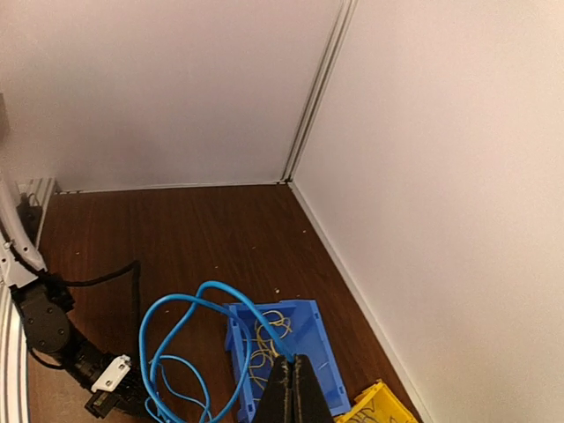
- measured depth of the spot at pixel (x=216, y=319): 0.541 m
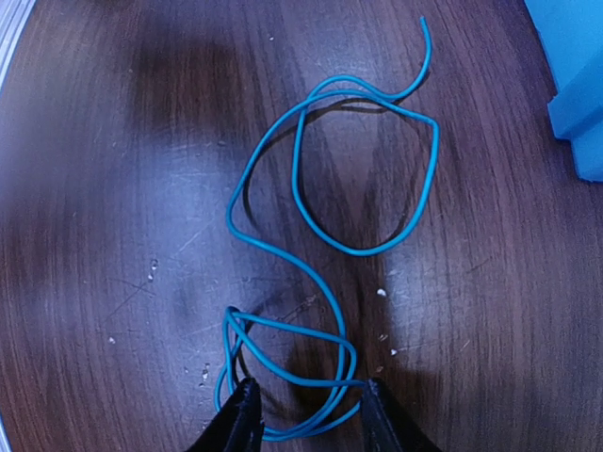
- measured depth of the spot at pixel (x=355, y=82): 0.118 m
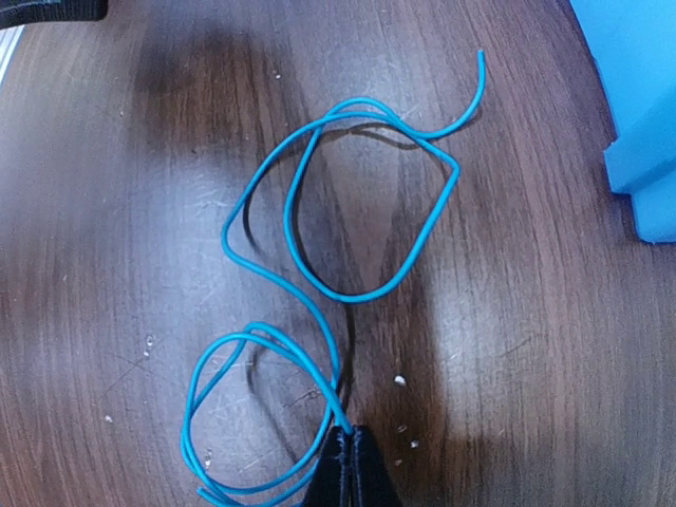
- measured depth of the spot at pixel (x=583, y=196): 0.103 m
